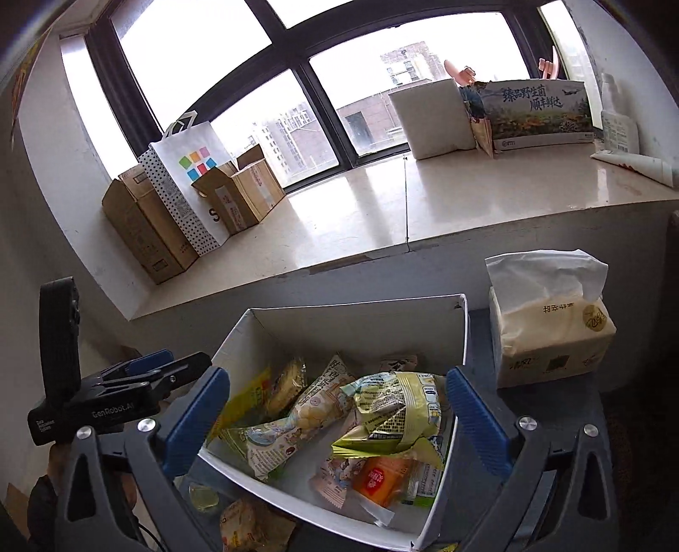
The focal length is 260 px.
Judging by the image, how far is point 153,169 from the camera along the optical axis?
22.40 inches

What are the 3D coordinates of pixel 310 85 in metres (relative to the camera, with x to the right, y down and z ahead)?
(-0.073, -0.642, 0.612)

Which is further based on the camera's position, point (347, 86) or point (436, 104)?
point (347, 86)

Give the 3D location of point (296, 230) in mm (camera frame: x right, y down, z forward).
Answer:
(-78, -127, 510)

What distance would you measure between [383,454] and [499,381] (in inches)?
5.86

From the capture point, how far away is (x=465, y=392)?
3.51 inches

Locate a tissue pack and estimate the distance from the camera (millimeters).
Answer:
(547,331), 181 millimeters

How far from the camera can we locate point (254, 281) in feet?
1.343

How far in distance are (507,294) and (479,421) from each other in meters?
0.185

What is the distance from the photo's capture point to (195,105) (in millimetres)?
689

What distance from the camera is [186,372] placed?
162 mm

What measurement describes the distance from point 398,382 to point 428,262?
0.538ft

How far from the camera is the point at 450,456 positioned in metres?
0.123

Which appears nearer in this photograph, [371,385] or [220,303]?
[371,385]

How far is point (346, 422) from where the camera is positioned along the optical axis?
27.1cm

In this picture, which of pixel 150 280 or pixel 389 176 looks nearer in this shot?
pixel 389 176

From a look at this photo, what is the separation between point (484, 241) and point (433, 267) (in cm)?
7.3

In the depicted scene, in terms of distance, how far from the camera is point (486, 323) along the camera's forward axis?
310 mm
